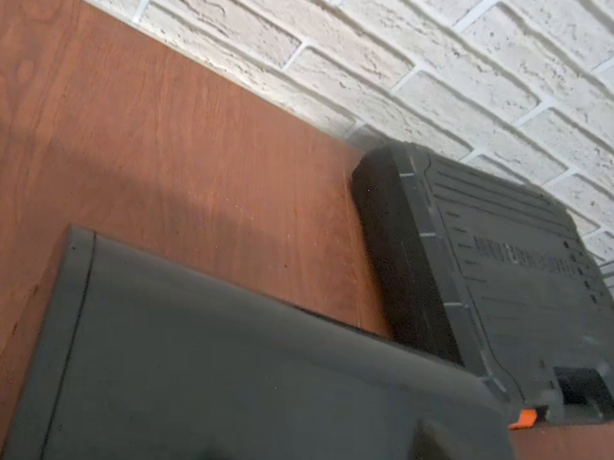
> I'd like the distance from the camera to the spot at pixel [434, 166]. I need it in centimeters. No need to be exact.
It's about 53 centimeters away.
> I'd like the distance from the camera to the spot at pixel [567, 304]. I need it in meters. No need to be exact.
It's about 0.58 meters away.
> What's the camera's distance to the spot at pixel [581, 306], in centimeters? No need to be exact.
60 centimeters, roughly.
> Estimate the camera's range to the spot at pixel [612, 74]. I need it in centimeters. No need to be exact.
Approximately 57 centimeters.
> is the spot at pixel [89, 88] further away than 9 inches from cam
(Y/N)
Y
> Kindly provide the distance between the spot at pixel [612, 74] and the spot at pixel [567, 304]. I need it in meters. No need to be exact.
Looks like 0.25 meters.
